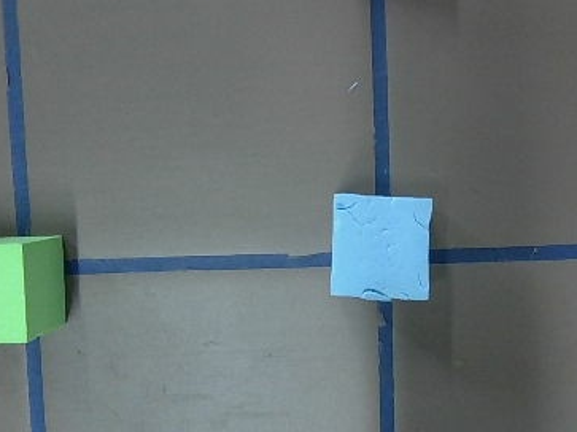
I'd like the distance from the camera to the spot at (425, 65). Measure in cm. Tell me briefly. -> The z-distance from the camera to the spot at (425, 65) is 47.9 centimeters.
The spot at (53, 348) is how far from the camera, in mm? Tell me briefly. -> From where the picture was taken, the spot at (53, 348) is about 505 millimeters away.
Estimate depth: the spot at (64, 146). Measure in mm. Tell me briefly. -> The range from the camera to the spot at (64, 146) is 500 millimeters.
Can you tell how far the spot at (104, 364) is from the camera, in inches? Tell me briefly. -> From where the picture was taken, the spot at (104, 364) is about 19.8 inches away.
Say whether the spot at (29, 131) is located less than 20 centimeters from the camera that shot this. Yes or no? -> No
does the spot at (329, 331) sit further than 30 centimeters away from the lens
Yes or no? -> Yes
